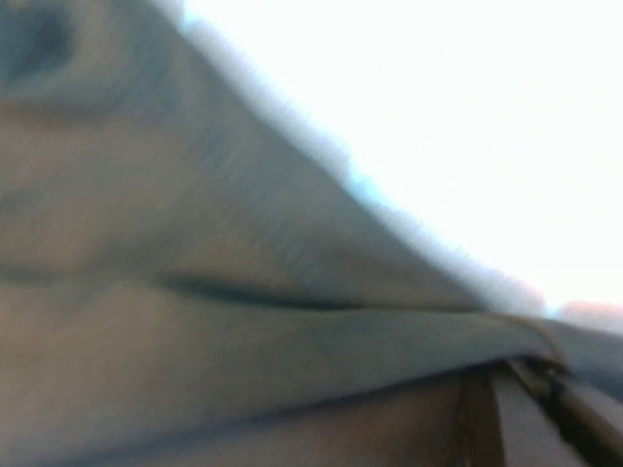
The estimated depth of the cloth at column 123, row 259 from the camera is 5.1 in.
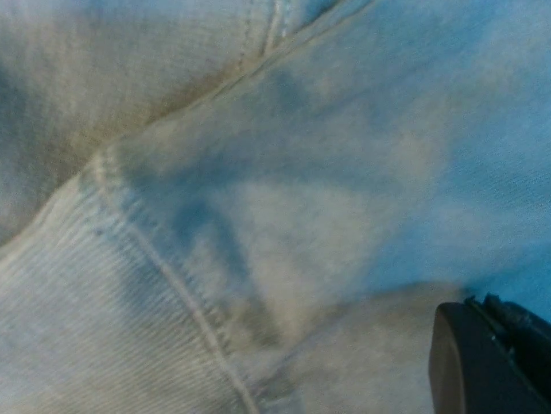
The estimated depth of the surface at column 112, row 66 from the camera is 3.8 in.
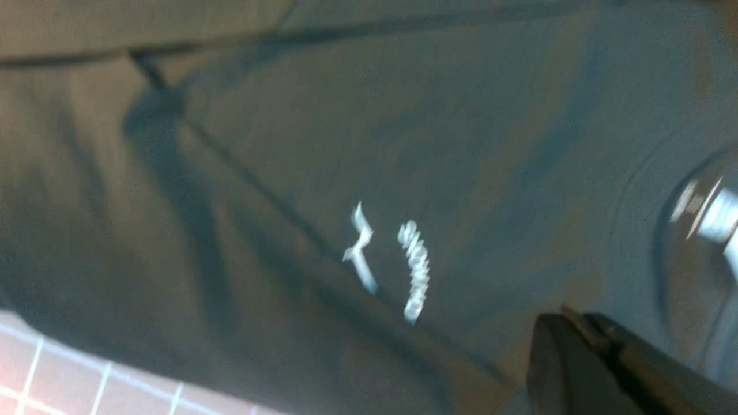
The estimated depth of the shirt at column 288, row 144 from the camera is 12.0 in.
